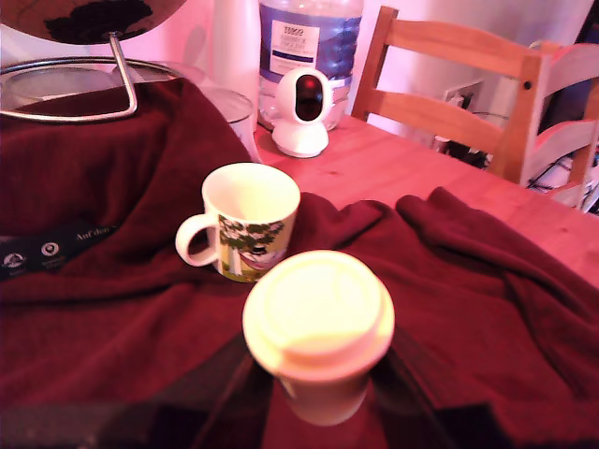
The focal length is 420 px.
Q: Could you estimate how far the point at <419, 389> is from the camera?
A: 81 millimetres
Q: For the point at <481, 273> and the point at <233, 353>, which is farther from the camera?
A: the point at <481, 273>
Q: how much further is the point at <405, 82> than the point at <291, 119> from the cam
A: 484 millimetres
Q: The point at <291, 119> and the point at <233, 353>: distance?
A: 523 millimetres
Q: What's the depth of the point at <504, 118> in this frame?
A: 1397 millimetres
